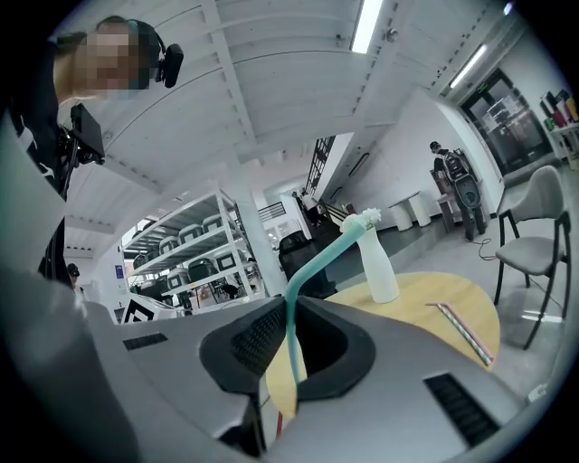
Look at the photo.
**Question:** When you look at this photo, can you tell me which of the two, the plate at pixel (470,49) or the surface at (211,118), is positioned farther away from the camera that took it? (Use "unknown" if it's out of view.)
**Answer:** unknown

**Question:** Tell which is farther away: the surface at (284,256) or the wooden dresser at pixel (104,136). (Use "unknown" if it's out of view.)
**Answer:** unknown

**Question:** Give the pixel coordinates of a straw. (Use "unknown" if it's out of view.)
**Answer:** (292,329)

